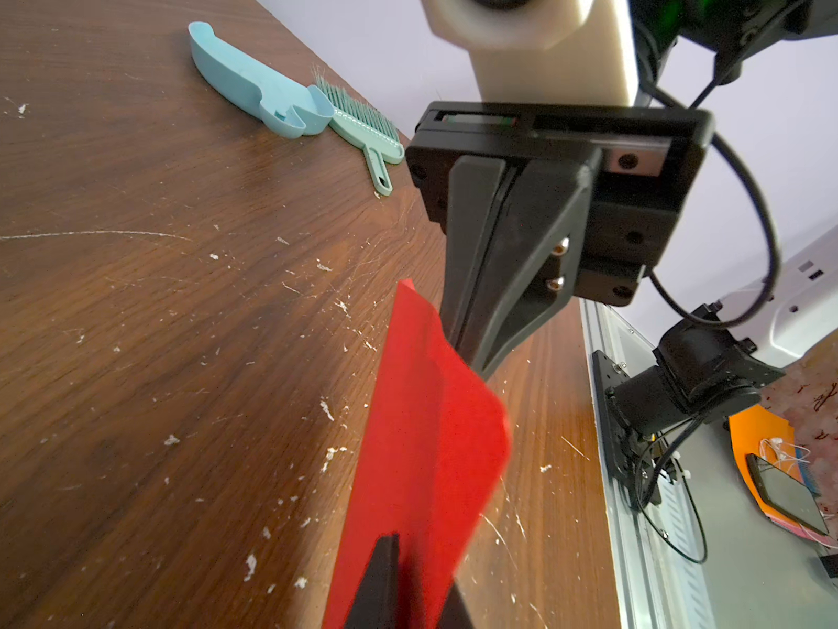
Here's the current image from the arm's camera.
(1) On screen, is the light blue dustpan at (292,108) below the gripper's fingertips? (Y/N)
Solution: N
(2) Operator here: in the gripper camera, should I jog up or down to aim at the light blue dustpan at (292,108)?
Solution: up
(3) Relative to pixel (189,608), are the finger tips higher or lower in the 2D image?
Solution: higher
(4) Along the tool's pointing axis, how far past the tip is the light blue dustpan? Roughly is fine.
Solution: 0.31 meters
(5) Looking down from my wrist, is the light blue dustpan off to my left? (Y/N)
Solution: Y
